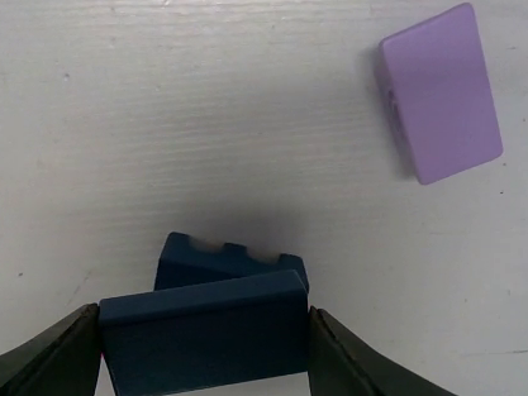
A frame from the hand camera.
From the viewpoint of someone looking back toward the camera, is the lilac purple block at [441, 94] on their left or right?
left
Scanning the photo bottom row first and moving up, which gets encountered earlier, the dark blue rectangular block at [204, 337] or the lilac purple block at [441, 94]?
the dark blue rectangular block
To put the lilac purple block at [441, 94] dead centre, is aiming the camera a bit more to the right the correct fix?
yes
